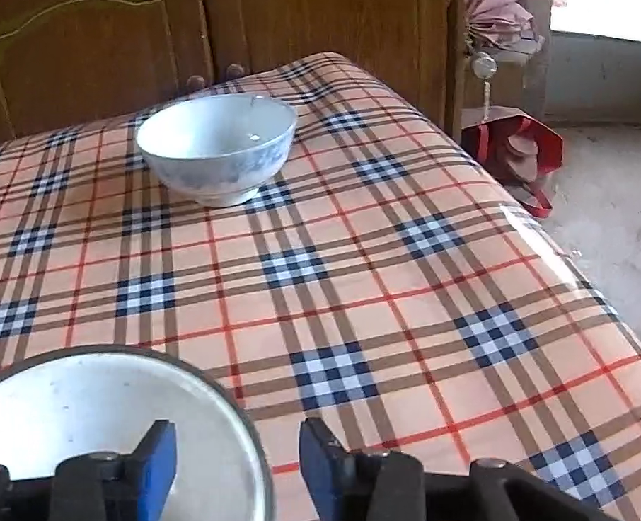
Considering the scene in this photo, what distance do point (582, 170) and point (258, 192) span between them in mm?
1259

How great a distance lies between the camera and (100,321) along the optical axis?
0.311 metres

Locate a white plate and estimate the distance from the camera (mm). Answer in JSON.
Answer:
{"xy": [89, 416], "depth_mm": 175}

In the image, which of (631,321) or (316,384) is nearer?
(316,384)

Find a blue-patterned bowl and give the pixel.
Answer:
(216, 149)

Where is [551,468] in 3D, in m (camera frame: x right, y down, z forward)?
(0.114, 0.094, 0.222)

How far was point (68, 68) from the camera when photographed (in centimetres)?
65.7

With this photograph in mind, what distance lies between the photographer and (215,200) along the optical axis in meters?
0.408

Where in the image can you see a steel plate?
(265, 506)

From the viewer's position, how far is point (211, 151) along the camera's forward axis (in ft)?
1.471

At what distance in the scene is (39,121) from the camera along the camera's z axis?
687 millimetres

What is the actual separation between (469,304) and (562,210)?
104.0 centimetres

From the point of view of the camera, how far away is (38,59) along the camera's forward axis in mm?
636

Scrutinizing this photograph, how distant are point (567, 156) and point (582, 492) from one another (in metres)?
1.440

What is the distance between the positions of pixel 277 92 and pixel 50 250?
34.3 cm

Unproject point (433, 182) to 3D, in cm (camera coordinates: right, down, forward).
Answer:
(9.1, -6.2, 41.5)

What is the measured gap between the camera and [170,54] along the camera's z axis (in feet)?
2.253

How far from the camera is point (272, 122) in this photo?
1.415ft

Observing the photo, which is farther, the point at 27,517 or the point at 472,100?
the point at 472,100

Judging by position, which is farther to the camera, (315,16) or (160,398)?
(315,16)
